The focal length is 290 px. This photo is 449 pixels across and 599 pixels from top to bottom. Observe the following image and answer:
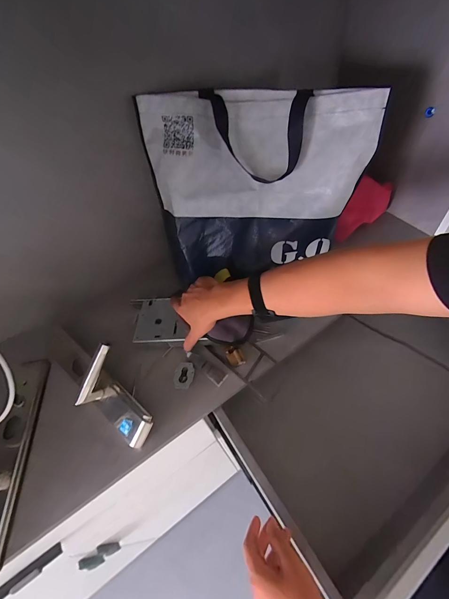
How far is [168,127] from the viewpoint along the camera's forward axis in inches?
20.89

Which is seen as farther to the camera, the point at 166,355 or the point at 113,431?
the point at 166,355

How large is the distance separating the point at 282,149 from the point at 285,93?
0.097 meters

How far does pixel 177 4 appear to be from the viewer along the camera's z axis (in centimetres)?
54.0

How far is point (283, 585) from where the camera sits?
0.368 metres

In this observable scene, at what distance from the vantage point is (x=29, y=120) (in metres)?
0.502

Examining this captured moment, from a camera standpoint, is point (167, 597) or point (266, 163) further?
point (167, 597)

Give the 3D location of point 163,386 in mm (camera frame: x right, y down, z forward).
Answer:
(-113, 161, 565)

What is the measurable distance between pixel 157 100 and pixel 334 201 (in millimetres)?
378

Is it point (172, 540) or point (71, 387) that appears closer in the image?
point (71, 387)

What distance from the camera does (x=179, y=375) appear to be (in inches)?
22.58

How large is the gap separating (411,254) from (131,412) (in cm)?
47.9

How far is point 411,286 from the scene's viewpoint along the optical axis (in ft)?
0.933

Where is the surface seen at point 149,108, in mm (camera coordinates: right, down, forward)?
(-137, -355, 515)

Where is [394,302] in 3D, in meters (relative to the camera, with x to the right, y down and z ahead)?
(0.188, 0.002, 0.311)

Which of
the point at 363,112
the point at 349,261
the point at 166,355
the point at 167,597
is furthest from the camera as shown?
the point at 167,597

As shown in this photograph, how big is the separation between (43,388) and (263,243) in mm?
539

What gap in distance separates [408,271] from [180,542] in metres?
1.665

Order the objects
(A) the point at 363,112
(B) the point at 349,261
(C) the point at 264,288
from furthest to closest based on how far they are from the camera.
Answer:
1. (A) the point at 363,112
2. (C) the point at 264,288
3. (B) the point at 349,261

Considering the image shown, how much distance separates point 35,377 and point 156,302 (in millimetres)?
276

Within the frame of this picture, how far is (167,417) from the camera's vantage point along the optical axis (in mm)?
547

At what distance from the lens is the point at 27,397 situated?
59.2 cm

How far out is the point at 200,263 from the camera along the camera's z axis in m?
0.648
